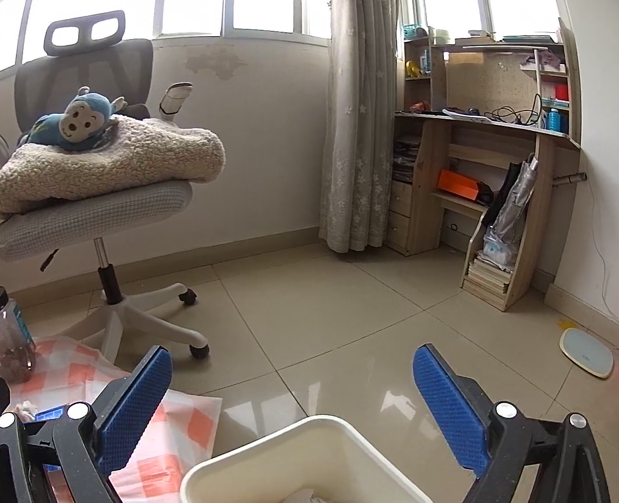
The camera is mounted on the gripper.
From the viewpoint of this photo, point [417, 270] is 133.7 cm away.
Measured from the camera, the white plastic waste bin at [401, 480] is 24.6 cm away.
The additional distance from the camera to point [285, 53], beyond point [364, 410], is 55.3 cm.
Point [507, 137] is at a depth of 111.4 cm.
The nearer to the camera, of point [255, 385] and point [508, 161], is point [255, 385].
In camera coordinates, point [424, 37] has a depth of 127.5 cm.
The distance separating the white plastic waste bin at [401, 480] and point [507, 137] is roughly 145.1 cm.
